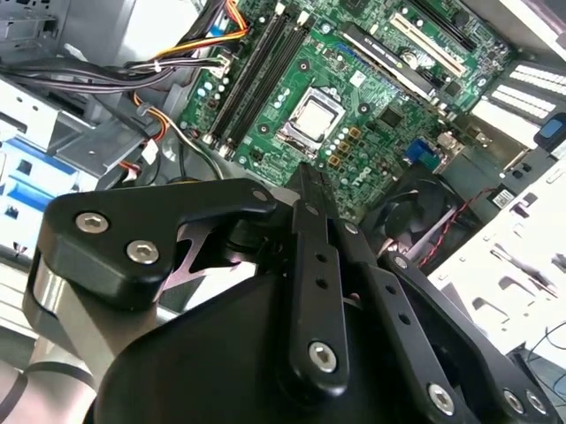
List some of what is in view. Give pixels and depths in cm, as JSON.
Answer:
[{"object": "cpu", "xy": [317, 120], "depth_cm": 35.7}]

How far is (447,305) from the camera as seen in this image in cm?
10.7

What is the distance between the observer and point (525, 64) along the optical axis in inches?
12.19

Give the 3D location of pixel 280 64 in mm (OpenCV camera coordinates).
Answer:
(-1, -140, 333)

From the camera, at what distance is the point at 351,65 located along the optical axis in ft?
1.10

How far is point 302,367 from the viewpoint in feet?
0.20

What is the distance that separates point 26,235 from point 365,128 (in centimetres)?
31.7

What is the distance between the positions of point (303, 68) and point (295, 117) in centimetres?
4.8

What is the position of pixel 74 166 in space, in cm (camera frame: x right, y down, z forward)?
(-14.4, -3.0, 24.2)

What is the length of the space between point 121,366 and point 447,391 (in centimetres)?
6.0

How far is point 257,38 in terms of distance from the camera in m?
0.31

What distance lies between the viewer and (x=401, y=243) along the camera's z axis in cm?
29.8

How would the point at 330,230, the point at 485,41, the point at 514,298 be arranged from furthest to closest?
the point at 514,298, the point at 485,41, the point at 330,230

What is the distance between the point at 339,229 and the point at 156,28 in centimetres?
31.7

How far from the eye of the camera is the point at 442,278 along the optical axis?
0.858 feet

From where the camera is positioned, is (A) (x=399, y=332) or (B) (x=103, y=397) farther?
(A) (x=399, y=332)

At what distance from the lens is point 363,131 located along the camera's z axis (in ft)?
1.20

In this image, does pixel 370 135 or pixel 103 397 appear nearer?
pixel 103 397
